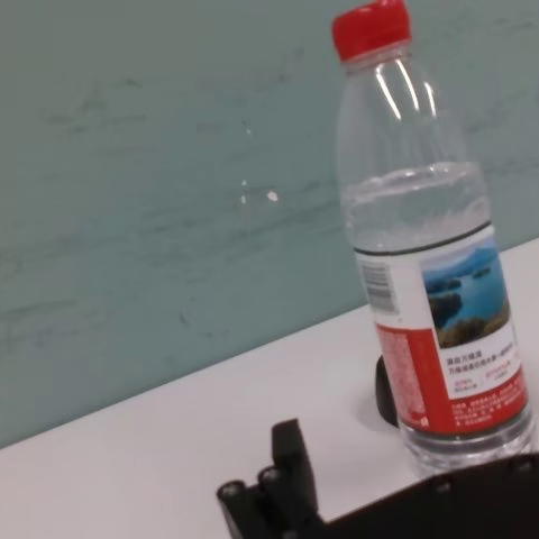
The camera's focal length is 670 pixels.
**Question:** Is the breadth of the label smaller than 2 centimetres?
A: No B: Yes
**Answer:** A: No

